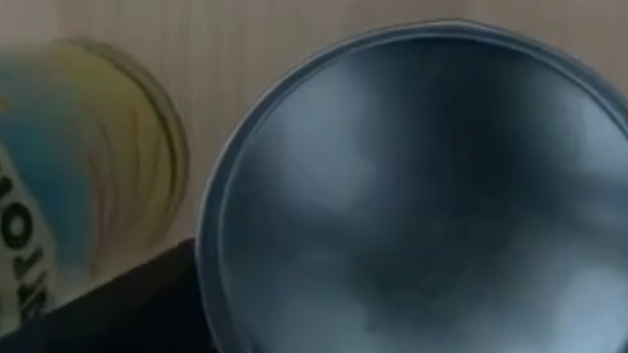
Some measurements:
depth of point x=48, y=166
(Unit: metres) 0.132 metres
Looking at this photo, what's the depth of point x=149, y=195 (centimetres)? 17.1 centimetres
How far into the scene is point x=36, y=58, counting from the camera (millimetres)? 154 millimetres
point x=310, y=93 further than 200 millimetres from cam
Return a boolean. false
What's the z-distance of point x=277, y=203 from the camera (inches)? 3.9 inches
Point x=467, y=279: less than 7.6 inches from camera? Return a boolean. true
